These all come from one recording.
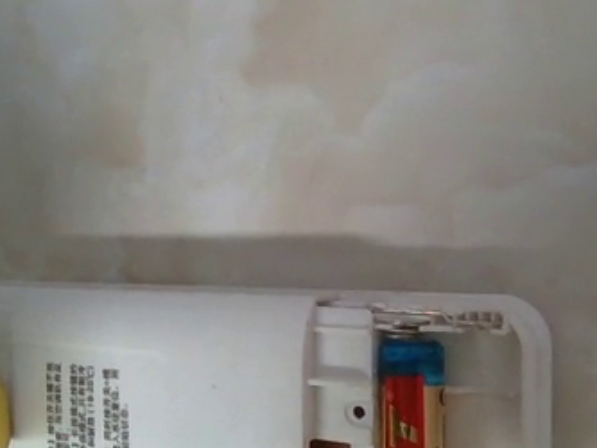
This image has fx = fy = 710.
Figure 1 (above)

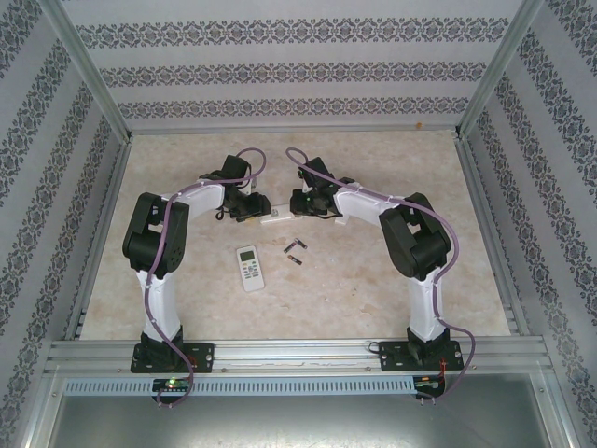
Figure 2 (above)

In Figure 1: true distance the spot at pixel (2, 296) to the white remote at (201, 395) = 0.05 meters
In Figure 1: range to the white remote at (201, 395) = 0.12 meters
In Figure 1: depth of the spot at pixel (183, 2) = 0.15 meters
